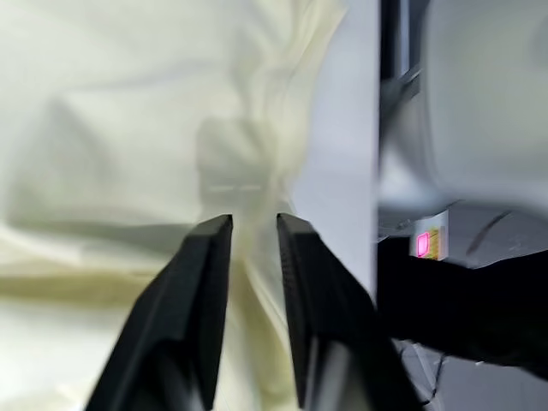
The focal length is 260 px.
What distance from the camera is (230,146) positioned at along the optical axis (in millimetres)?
134

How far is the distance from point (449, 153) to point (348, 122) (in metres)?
0.074

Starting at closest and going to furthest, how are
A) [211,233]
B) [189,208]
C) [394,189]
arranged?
[211,233] → [189,208] → [394,189]

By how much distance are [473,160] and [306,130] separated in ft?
0.370

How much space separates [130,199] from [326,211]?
0.330 ft

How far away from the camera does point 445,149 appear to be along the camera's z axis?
7.05 inches

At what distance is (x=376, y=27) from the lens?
0.198 m

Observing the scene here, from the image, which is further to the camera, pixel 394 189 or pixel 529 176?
pixel 394 189

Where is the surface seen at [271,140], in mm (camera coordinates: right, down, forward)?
(-2, -43, 146)

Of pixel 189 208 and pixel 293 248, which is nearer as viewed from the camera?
pixel 293 248

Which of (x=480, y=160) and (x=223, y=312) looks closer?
(x=223, y=312)

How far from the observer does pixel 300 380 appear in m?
0.066

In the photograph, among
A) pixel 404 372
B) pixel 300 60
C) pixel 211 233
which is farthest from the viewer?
pixel 300 60

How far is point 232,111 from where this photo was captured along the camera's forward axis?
5.45 inches

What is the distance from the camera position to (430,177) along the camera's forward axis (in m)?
0.202

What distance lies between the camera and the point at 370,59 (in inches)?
7.46

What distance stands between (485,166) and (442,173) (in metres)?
0.024

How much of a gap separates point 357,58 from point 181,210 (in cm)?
16.5

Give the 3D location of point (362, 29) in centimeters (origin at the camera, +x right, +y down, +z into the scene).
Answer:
(6.6, -13.9, 19.2)

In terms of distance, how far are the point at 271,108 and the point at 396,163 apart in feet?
0.423

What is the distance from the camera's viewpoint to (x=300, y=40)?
16.8 centimetres

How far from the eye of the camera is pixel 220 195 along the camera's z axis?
0.406 feet

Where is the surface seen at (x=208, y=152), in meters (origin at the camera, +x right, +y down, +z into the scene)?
(-0.032, -0.032, 0.128)
